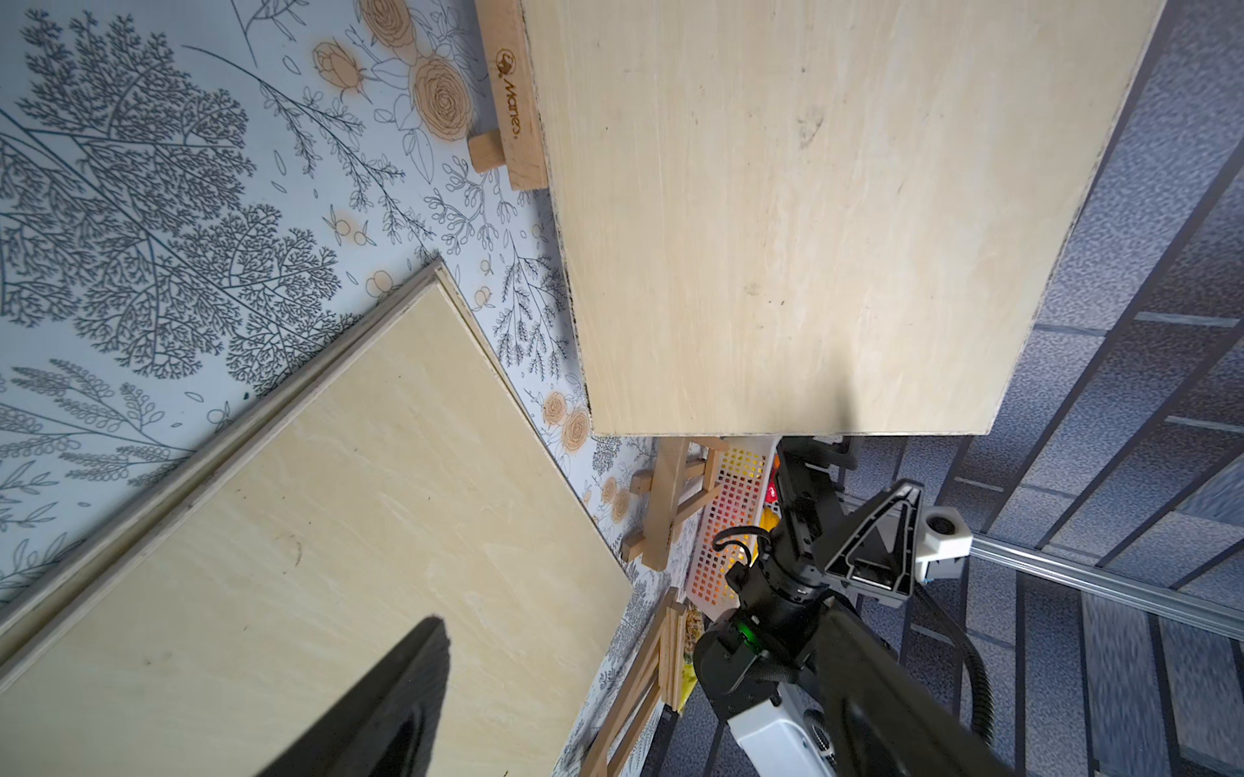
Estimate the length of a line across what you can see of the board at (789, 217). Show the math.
True size ≈ 28.8 cm
Edge pixels: (556, 217), (1075, 217)
Size in pixels = 1075 − 556 = 519 px
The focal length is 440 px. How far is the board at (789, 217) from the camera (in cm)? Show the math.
Depth = focal length × true size ÷ size in pixels = 440 × 28.8 ÷ 519 = 24.4 cm
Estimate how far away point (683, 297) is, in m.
0.290
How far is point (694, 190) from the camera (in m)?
0.254
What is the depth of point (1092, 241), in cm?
44.3
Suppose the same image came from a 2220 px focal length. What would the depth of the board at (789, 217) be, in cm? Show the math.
Depth = focal length × true size ÷ size in pixels = 2220 × 28.8 ÷ 519 = 123.2 cm
